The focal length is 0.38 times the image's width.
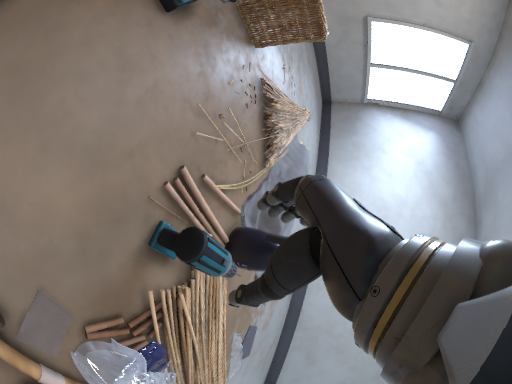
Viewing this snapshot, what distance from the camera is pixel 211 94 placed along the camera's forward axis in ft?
1.383

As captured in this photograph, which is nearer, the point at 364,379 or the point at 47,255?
the point at 47,255

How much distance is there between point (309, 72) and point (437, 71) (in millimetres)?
1958

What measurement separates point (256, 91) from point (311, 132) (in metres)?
1.408

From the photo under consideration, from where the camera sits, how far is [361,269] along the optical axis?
0.206 feet

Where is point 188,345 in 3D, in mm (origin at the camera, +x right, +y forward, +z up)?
(-173, 363, -393)

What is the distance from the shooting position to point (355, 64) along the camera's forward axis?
1971 millimetres

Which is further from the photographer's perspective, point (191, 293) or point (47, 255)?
point (191, 293)

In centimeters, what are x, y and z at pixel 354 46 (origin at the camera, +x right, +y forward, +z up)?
(123.6, 171.3, 182.6)

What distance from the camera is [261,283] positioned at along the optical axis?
0.117m

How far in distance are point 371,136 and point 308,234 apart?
2.934 meters

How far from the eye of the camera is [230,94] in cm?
49.5

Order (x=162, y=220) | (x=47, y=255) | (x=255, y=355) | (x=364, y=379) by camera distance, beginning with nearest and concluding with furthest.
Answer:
(x=47, y=255) → (x=162, y=220) → (x=255, y=355) → (x=364, y=379)

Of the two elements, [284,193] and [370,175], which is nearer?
[284,193]

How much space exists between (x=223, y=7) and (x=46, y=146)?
561 millimetres

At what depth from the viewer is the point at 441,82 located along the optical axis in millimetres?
1487

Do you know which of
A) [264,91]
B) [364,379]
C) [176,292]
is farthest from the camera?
[364,379]

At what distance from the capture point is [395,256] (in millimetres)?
54

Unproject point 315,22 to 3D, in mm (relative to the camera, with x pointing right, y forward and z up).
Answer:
(186, 417, 529)

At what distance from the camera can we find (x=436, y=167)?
1864 millimetres

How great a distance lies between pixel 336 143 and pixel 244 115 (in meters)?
2.332

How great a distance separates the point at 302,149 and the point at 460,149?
9.684 feet

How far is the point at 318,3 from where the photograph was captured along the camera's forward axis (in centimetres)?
35.0
